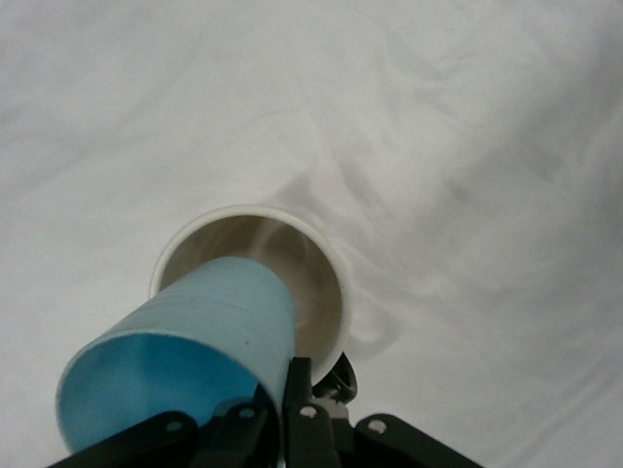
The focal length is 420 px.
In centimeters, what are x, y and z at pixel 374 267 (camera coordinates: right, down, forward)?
(4.2, 2.2, 27.6)

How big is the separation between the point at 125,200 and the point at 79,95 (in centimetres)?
7.4

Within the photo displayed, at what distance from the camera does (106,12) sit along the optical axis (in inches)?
10.63

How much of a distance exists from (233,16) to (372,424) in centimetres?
25.8

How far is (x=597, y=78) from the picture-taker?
273mm

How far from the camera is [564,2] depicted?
27.2 centimetres

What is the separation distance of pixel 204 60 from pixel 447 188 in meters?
0.179

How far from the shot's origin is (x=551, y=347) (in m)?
0.276

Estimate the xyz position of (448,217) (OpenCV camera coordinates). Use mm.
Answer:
(91, -11, 276)

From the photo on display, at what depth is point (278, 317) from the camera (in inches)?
6.32

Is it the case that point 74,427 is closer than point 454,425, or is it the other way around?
point 74,427

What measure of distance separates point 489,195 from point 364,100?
0.103 metres

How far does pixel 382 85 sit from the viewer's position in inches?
10.76

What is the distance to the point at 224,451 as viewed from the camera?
0.305 feet

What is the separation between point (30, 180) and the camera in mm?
273

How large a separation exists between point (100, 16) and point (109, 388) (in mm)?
237

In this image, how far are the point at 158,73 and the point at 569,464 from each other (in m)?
0.379

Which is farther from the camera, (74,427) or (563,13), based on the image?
(563,13)

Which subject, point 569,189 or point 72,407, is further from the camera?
point 569,189

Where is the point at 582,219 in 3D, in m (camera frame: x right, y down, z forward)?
(0.180, -0.010, 0.275)

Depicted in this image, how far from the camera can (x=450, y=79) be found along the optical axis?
0.273 metres
